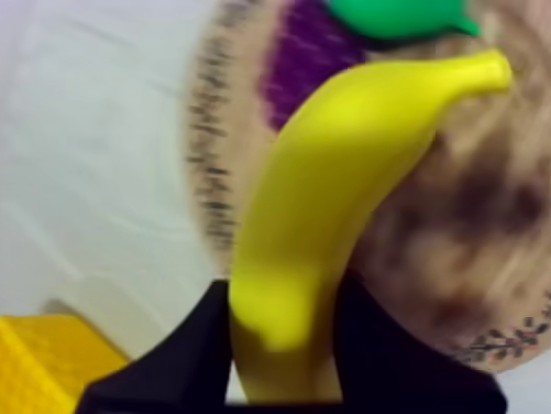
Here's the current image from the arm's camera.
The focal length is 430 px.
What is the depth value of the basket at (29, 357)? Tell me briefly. Roughly 298 mm from the viewpoint.
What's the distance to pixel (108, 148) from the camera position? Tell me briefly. Depth: 368 mm.
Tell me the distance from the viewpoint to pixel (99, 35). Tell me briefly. About 358 mm.
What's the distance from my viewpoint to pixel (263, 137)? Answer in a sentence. I'd estimate 300 mm.
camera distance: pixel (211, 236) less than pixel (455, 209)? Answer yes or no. no
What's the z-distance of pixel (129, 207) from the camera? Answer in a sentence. It's about 366 mm away.
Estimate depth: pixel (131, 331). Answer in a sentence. Its depth is about 389 mm.
